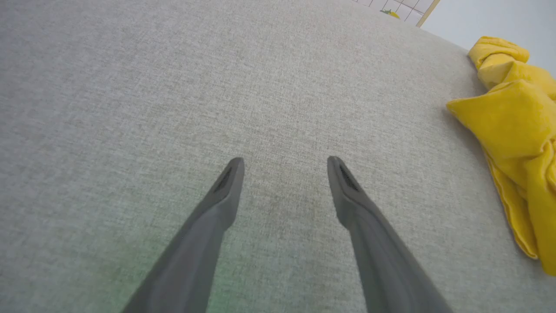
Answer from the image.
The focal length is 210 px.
Looking through the camera, the shirt at [516, 121] is about 14 cm away.
Of the point at [94, 184] and the point at [369, 92], the one nearer the lens is the point at [94, 184].
The shirt at [516, 121] and the point at [94, 184] are 25 cm apart.
